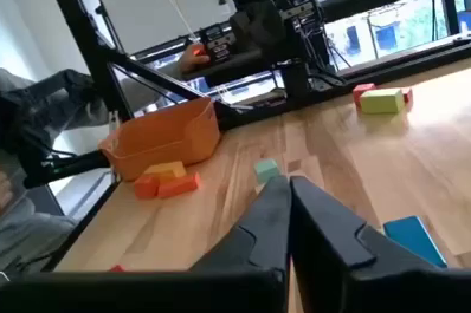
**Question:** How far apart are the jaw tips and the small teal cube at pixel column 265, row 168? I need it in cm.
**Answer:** The gap is 38.8 centimeters.

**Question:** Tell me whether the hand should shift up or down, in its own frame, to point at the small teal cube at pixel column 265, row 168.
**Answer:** The gripper should go down.

